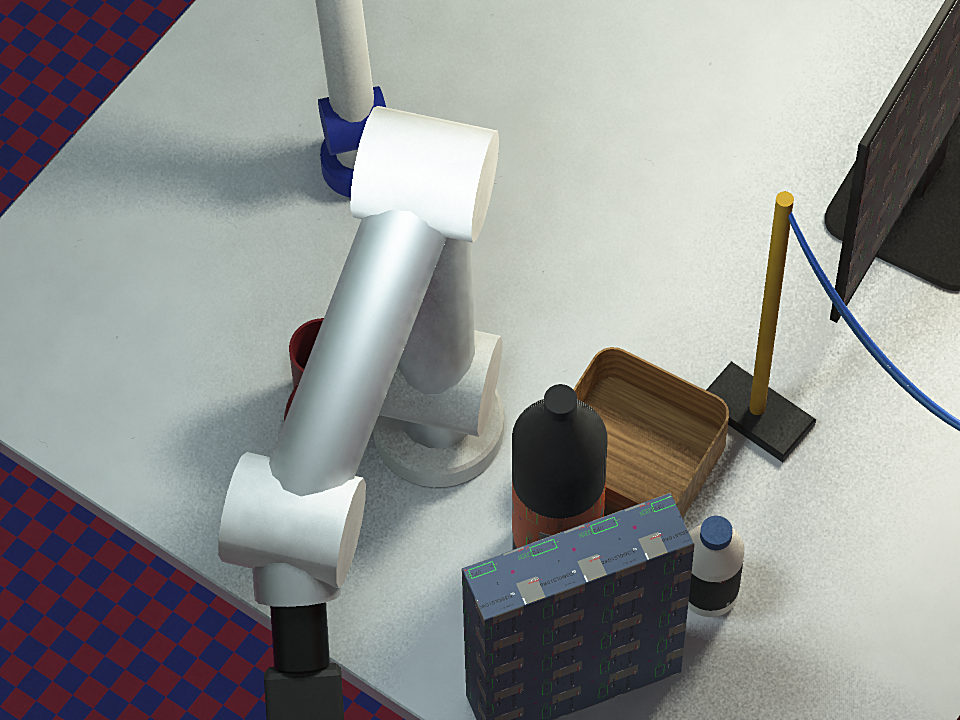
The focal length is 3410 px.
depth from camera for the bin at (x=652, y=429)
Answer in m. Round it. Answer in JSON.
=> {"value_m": 3.4}
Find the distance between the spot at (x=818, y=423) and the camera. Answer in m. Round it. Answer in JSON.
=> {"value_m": 3.4}
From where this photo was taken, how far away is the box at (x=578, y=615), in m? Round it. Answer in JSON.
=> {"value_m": 3.0}
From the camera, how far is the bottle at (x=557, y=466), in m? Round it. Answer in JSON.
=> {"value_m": 3.1}
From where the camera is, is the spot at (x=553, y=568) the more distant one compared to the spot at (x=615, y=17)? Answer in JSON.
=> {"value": false}
